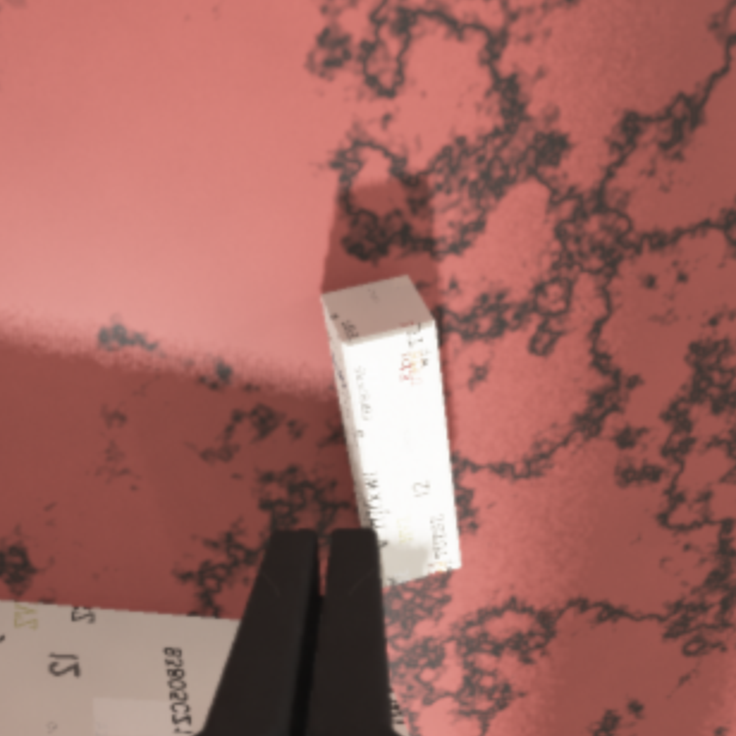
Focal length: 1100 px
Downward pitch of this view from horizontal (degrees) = 57°
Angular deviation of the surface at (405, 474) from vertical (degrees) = 90°
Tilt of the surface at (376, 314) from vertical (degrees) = 0°
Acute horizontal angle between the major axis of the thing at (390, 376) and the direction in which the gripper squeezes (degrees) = 85°
